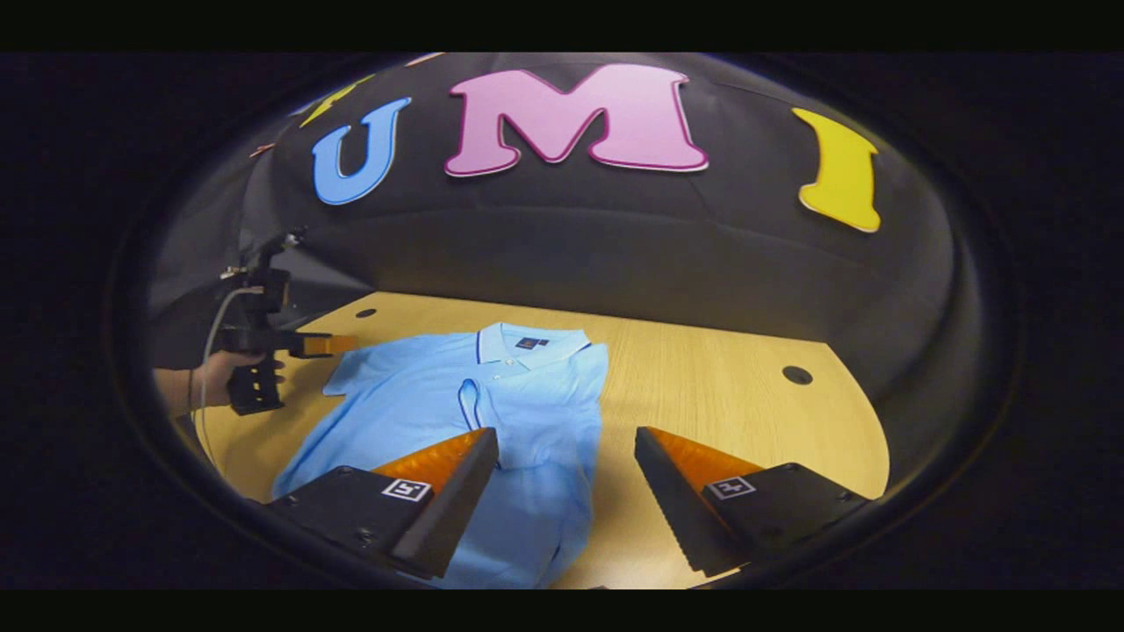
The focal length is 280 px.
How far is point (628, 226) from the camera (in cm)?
38.6
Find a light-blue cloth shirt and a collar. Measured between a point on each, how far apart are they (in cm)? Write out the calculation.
Light-blue cloth shirt: at (431, 387), depth ~ 32.3 cm
Collar: at (567, 341), depth ~ 43.2 cm
Offset in the image plane ~ 18.6 cm
Depth offset = 43.2 - 32.3 = 10.9 cm
Straight-line distance = sqrt(offset in the image plane**2 + depth offset**2) = sqrt(18.6**2 + 10.9**2) = 21.6 cm
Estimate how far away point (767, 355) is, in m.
0.408
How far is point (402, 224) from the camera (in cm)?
47.4
